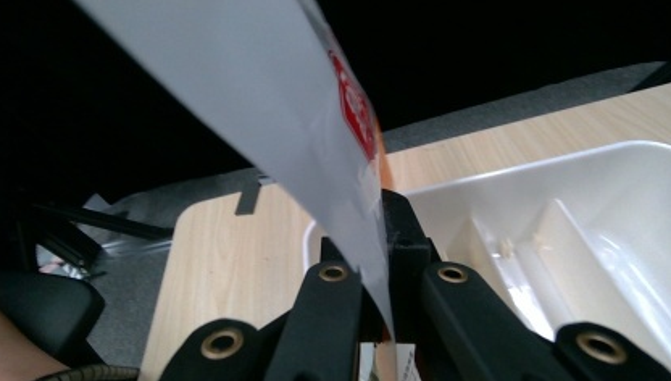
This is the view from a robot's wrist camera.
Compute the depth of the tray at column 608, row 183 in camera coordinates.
240 mm
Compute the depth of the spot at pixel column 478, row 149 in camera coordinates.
366 mm
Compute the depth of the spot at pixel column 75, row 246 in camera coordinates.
1268 mm
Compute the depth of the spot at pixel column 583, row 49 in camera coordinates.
1073 mm
